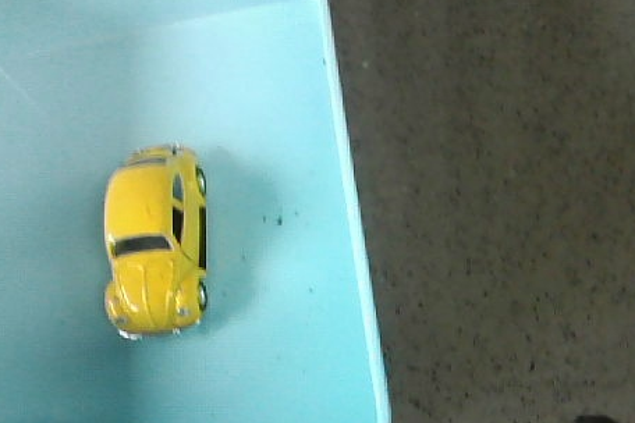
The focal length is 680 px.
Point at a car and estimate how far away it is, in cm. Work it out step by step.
Location: (153, 217)
Edge pixels: (155, 146), (155, 333)
Size in pixels = 333 - 146 = 187 px
Actual size ≈ 10.0 cm
Distance from the camera = focal length × actual size / size in pixels = 680 × 10.0 / 187 = 36.4 cm
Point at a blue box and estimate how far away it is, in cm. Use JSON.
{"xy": [265, 398], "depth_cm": 33.5}
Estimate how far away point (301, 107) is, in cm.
39.7
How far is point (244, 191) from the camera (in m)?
0.381
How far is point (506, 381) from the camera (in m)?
0.327
